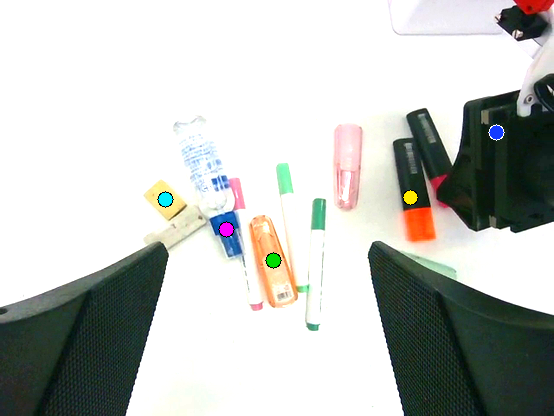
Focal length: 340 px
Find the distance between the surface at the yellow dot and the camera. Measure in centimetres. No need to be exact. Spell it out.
thirty-three centimetres
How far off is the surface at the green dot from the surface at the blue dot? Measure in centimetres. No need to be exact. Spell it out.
twenty centimetres
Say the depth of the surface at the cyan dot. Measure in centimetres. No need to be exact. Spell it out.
thirty centimetres
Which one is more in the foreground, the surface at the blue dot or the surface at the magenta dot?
the surface at the blue dot
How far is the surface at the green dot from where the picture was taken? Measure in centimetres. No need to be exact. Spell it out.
thirty centimetres
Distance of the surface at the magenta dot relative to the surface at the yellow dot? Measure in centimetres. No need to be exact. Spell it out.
eighteen centimetres
